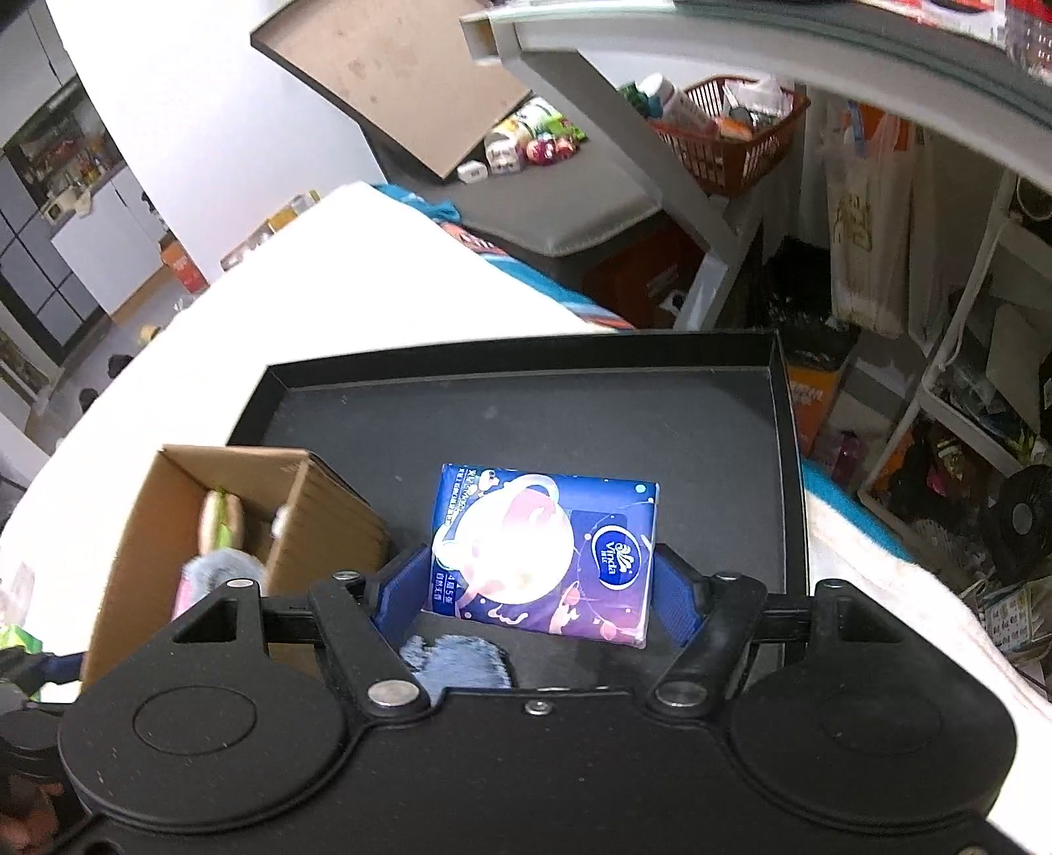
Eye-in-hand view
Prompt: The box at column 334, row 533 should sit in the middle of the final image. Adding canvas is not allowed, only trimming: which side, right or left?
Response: right

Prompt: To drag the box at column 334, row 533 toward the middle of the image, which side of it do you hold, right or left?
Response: right

